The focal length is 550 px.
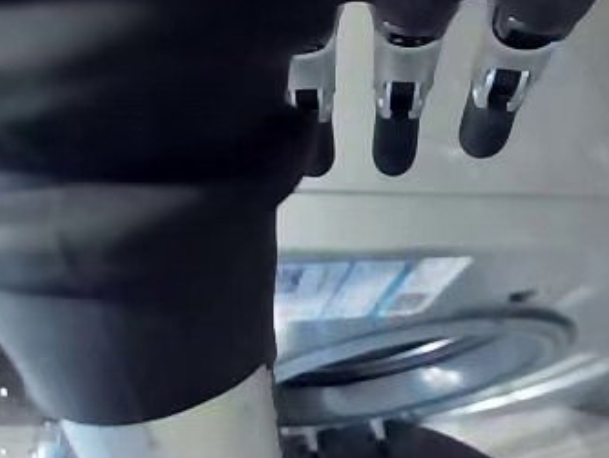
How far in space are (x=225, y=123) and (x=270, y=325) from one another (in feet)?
0.122

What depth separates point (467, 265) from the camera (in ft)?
0.799

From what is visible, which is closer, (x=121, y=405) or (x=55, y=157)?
(x=55, y=157)

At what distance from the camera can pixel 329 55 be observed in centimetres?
15.4

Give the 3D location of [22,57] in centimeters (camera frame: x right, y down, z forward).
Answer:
(-2.3, -1.4, 4.7)

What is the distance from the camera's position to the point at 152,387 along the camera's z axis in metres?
0.072

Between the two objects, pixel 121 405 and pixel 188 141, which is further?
pixel 121 405

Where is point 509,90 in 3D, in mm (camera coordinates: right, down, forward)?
(57, -38, 154)

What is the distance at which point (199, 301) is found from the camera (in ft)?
0.212

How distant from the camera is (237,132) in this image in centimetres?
5.4

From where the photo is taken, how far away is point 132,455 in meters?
0.078

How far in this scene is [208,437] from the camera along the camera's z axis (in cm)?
8.1

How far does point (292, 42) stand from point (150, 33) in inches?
0.58

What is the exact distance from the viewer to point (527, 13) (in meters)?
0.102

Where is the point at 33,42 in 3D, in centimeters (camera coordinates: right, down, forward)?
(-2.1, -1.5, 4.7)

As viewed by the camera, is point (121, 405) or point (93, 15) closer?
point (93, 15)

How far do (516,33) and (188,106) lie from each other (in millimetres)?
93

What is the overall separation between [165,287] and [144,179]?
1.4cm

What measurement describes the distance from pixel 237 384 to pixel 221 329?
0.046 feet

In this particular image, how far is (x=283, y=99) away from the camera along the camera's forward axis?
60 millimetres
